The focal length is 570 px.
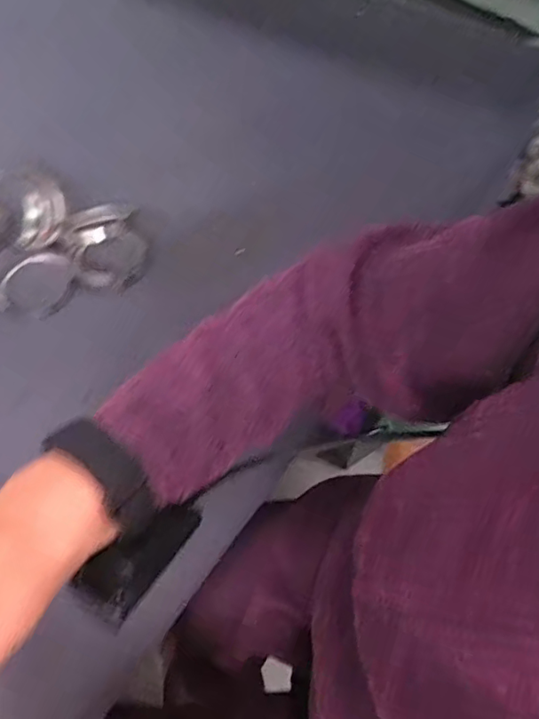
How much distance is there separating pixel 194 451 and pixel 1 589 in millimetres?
103

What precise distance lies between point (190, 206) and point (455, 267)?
0.893 metres

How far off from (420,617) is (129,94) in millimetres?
937

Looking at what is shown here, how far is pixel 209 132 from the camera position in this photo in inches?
36.91

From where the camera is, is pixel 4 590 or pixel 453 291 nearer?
pixel 4 590

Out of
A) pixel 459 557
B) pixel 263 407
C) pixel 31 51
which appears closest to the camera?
pixel 459 557

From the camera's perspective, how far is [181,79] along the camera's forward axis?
885 millimetres

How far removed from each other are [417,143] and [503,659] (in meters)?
0.692

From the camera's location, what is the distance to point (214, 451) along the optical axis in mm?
291

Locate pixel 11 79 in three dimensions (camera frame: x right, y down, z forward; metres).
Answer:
(-0.455, -0.491, 1.002)

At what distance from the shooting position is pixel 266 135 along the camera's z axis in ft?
2.937

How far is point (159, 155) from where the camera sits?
3.369 ft

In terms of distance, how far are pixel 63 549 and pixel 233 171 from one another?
0.863 meters

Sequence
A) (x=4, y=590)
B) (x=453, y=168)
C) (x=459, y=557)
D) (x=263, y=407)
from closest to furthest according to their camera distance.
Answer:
1. (x=4, y=590)
2. (x=459, y=557)
3. (x=263, y=407)
4. (x=453, y=168)

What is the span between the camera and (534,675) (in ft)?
0.666

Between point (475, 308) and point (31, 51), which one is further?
point (31, 51)

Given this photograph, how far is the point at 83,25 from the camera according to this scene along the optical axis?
35.37 inches

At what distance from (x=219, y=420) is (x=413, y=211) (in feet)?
2.476

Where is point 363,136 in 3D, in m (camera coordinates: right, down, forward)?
(0.129, -0.307, 0.798)

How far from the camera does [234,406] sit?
0.953ft

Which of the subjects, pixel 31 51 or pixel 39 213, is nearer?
pixel 39 213

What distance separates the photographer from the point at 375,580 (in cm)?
31.5

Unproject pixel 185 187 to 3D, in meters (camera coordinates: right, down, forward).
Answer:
(-0.158, -0.319, 1.070)
